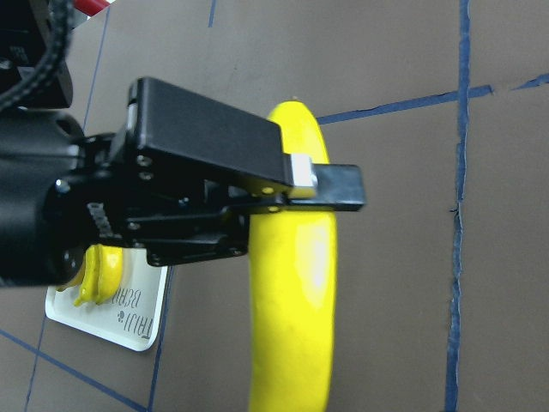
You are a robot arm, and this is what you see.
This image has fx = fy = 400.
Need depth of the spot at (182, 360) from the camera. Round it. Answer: About 54 centimeters
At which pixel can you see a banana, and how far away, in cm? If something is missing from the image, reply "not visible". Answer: (292, 301), 18 centimeters
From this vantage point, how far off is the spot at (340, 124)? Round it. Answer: About 45 centimeters
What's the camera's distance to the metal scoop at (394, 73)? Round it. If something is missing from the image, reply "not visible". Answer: not visible
